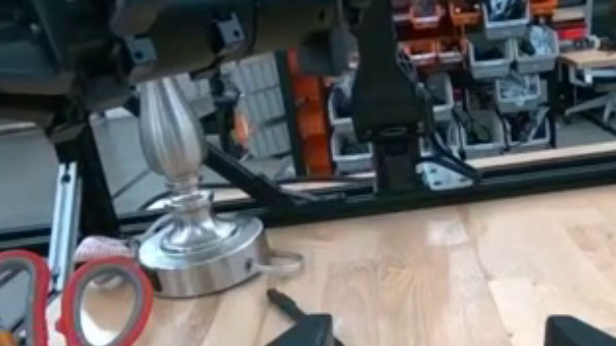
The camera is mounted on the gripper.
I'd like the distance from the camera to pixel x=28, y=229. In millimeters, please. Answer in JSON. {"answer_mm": 829}
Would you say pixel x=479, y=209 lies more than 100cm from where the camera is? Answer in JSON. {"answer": false}
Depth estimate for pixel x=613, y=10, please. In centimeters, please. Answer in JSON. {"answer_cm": 252.1}
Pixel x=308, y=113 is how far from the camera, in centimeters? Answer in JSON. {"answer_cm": 258.6}
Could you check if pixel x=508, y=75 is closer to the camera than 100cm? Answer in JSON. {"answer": false}
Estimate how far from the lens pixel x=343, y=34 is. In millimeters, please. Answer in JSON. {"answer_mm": 334}
